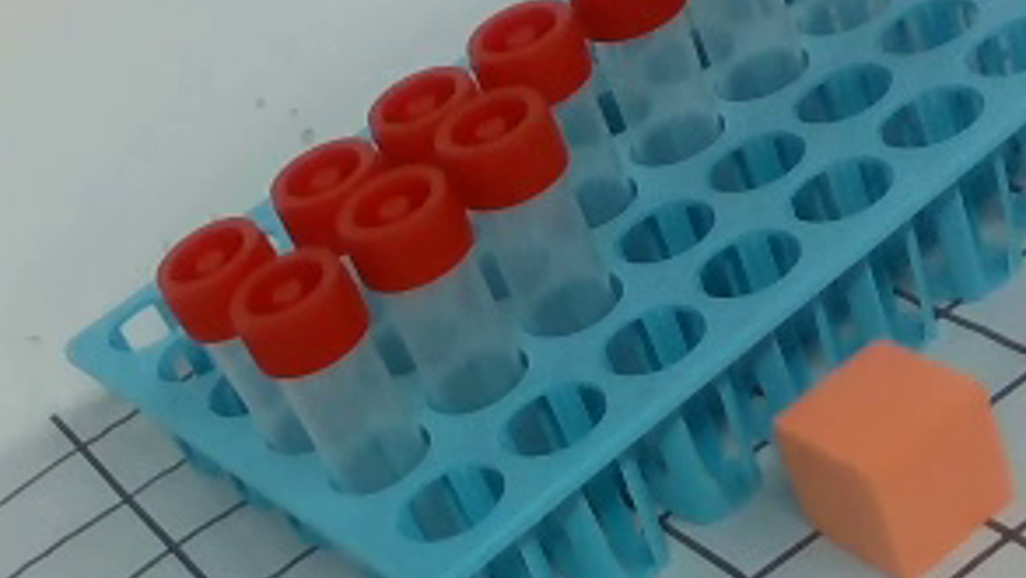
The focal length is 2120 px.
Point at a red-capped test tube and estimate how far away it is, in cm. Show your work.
Location: (407, 232)
Opposite edges: (378, 175), (491, 401)
Size in pixels = sqrt((491 - 378)^2 + (401 - 175)^2) = 253 px
Physical size ≈ 6.2 cm
Depth = focal length * physical size / size in pixels = 2120 * 6.2 / 253 = 52.0 cm
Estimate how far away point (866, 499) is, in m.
0.48
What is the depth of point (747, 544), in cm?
52.5
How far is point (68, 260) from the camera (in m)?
0.69
